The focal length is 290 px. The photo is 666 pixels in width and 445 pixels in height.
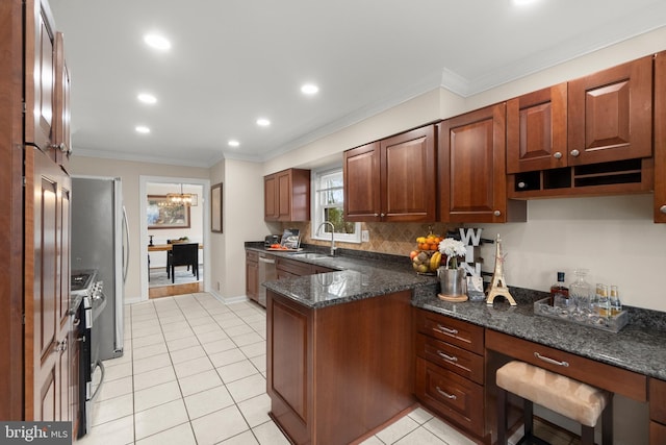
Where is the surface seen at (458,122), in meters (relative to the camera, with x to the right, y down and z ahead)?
(0.96, -0.76, 2.21)

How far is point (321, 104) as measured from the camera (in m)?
2.97

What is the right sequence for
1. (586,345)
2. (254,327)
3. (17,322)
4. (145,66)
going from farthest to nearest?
(254,327)
(145,66)
(586,345)
(17,322)

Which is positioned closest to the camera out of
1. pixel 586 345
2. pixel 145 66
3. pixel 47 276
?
pixel 47 276

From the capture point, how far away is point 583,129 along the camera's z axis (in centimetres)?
163

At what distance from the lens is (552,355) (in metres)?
1.49

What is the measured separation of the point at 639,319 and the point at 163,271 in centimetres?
934

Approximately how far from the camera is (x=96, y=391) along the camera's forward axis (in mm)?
2277

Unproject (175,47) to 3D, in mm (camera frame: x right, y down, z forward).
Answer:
(-1077, -1195, 1970)

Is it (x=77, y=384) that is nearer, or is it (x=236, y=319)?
(x=77, y=384)

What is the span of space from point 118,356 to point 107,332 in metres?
0.28

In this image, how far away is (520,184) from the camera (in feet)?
6.44

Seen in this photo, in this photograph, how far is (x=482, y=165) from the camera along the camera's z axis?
2.08m

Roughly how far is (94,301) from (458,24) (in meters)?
3.32

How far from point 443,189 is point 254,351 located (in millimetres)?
2537

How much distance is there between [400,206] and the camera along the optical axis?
2633 mm

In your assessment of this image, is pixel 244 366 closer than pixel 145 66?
No

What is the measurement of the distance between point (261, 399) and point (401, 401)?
109 cm

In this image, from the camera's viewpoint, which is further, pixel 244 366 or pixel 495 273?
pixel 244 366

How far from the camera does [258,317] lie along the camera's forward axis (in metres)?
4.23

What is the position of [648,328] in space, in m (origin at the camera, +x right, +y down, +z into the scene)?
(1.79, 0.60, 1.63)

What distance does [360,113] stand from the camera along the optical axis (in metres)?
3.06

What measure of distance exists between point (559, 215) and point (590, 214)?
0.17 metres
